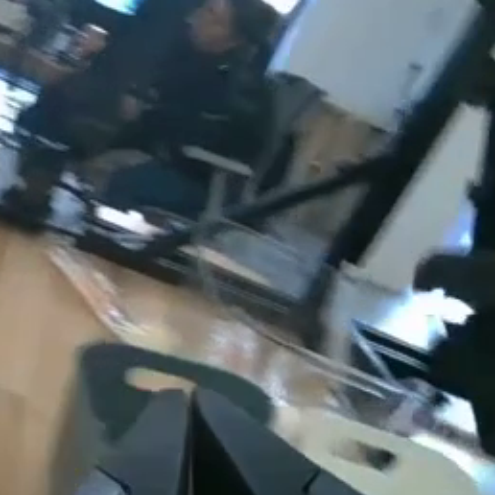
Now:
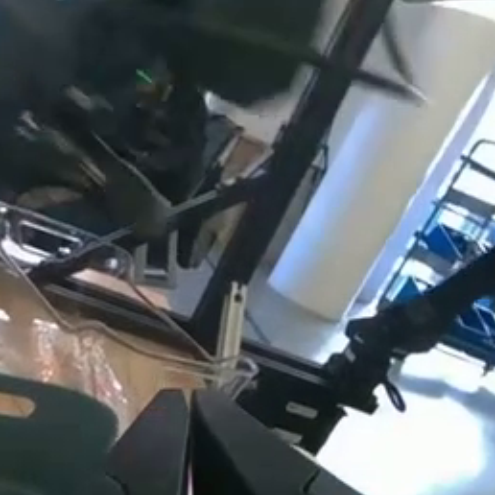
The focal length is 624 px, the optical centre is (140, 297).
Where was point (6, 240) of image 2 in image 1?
[112, 210]
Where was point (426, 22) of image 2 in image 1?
out of view
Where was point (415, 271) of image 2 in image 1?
hidden
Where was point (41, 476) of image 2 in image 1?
hidden
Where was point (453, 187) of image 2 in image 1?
out of view
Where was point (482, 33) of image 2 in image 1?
out of view
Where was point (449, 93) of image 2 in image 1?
out of view
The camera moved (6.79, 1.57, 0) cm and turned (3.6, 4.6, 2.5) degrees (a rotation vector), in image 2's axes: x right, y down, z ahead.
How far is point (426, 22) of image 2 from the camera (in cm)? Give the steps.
In image 1: out of view, so can't triangulate
Estimated depth ≈ 402.9 cm
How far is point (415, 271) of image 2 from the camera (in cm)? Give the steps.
In image 1: hidden, so can't triangulate
Estimated depth ≈ 463.7 cm
